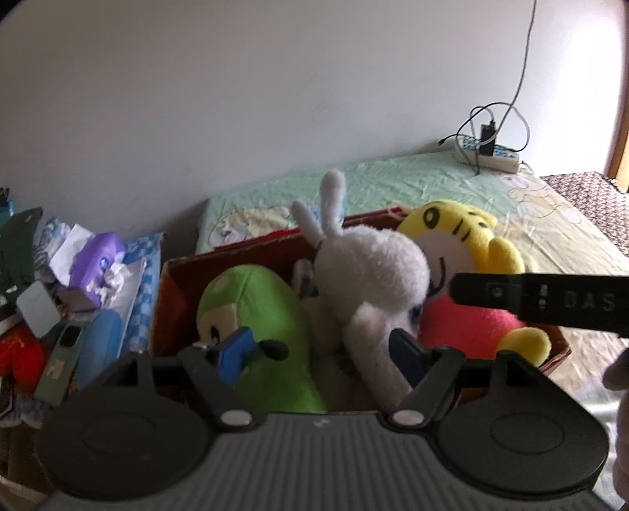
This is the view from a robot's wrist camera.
I want to know how far the bed near <433, 181> is from the green toy near <260, 315>. A rough figure will do. Answer in a sentence.
Answer:
The actual distance between the bed near <433, 181> and the green toy near <260, 315> is close to 51 cm.
Calculate the distance from the point at <504, 46> to the point at <91, 146>. A rough figure will do. Answer in a sentence.
Answer:
As the crow flies, the point at <504, 46> to the point at <91, 146> is 100 cm.
How far away from the viewer does the green toy near <260, 315> sit? A rough figure will do. Answer in a sentence.
Answer:
The estimated depth of the green toy near <260, 315> from the camera is 17 cm.
Need depth of the point at <520, 239> from the camera. A rough figure will do. Answer in a sentence.
Answer:
The range from the camera to the point at <520, 239> is 41 cm.
I need the actual distance from the point at <520, 239> to the point at <374, 184>, not the on-screen one. A rough figure will do. Answer in a sentence.
Answer:
Between the point at <520, 239> and the point at <374, 184>, the distance is 30 cm.
Looking at this photo, what's the depth of the bed near <433, 181>? A rough figure will do. Answer in a sentence.
Answer:
From the viewpoint of this photo, the bed near <433, 181> is 56 cm away.
